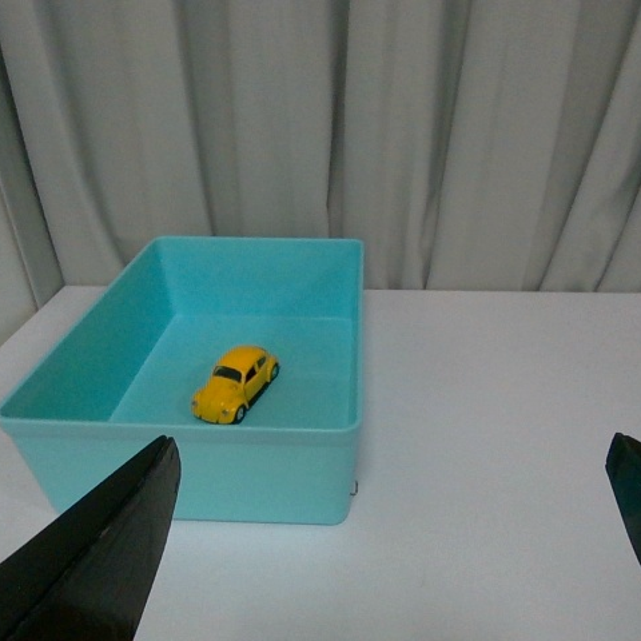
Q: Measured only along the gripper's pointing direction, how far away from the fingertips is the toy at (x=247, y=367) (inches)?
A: around 12.6 inches
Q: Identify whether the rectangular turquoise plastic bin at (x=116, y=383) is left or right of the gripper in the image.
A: left
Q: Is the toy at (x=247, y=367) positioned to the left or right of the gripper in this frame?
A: left
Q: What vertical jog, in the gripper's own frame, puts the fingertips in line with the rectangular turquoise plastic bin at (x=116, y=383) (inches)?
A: down: 8.7 inches
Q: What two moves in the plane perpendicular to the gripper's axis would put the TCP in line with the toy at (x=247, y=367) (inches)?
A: left: 3.5 inches, down: 7.9 inches
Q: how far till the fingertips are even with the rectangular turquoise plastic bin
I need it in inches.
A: around 12.7 inches
